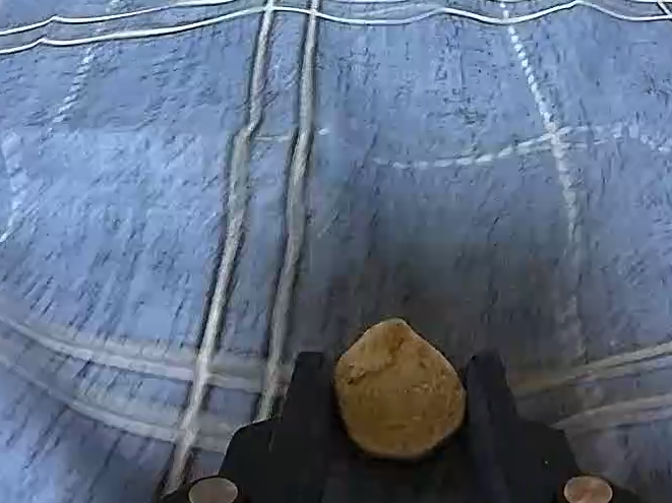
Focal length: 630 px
Moving the rough tan chunk @ (400, 394) over to the blue plaid cloth @ (4, 202) requires a horizontal shift in the frame to the left.
In image terms, the vertical direction the blue plaid cloth @ (4, 202) must move to reach the rough tan chunk @ (400, 394) is down.
